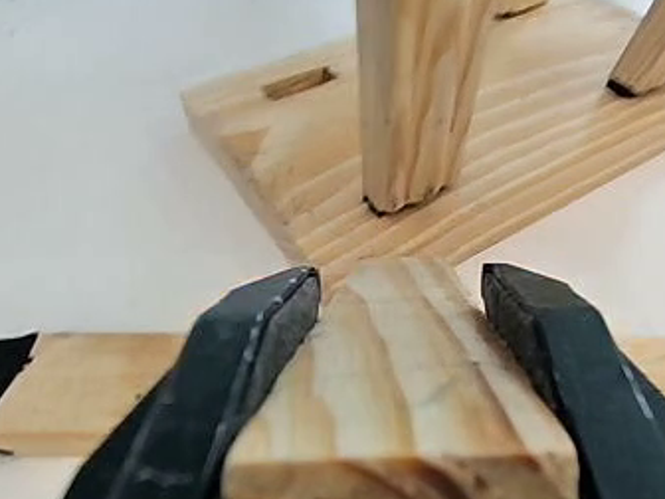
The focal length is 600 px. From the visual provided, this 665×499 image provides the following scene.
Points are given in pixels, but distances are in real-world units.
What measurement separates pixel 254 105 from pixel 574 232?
147 mm

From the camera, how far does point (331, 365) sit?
7.6 centimetres

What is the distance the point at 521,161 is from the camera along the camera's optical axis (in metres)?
0.23

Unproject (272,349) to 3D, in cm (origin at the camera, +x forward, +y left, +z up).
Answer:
(7.5, 0.7, -1.2)

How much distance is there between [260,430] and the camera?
6.5 centimetres

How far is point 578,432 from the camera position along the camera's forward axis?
58 mm

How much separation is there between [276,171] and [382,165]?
0.06 m

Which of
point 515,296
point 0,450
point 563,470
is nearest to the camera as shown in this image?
point 563,470

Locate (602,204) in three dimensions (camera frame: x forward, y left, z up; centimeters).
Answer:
(24.8, -11.6, 1.9)

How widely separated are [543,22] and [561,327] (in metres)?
0.28

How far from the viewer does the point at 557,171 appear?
23.3 centimetres

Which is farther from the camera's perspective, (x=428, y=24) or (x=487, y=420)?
(x=428, y=24)

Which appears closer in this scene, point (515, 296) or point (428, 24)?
point (515, 296)

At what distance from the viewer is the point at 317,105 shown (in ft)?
0.87

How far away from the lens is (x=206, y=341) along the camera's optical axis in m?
0.07

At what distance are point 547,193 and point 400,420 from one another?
0.19m

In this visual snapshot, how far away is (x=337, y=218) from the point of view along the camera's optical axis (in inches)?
8.56
